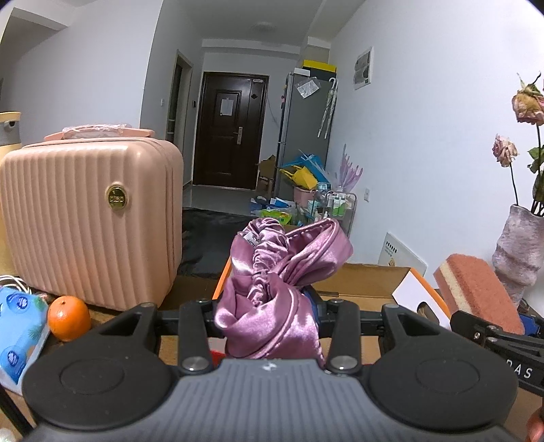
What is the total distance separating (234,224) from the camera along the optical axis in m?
1.108

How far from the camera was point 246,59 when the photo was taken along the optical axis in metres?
3.821

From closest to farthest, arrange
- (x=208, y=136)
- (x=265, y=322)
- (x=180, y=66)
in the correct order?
(x=265, y=322), (x=180, y=66), (x=208, y=136)

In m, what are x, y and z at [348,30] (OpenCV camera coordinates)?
(0.858, -2.163, 2.084)

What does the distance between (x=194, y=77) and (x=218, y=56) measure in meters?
0.701

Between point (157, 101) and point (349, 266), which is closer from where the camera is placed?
point (349, 266)

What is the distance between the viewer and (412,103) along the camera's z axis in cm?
112.9

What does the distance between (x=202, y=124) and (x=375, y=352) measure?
463.9cm

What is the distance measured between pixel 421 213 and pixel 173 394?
4.200 feet

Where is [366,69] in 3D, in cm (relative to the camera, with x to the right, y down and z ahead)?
(77.3, -127.7, 167.3)

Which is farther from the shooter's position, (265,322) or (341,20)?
(341,20)

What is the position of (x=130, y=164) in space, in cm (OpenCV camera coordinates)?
(-14.9, -6.7, 23.4)

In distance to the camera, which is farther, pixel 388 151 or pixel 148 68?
pixel 148 68

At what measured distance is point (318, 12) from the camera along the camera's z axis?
2119 mm

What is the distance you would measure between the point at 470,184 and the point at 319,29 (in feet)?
9.864

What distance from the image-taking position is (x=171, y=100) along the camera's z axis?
3.026 meters

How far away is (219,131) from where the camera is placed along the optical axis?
14.154 ft

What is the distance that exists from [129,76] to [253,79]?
2624mm

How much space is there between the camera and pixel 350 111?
2.136m

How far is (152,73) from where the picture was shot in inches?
81.45

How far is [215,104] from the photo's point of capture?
4.131m

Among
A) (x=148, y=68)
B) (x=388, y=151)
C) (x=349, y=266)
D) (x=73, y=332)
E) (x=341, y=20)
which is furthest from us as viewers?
(x=341, y=20)

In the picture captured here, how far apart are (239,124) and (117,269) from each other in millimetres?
4469
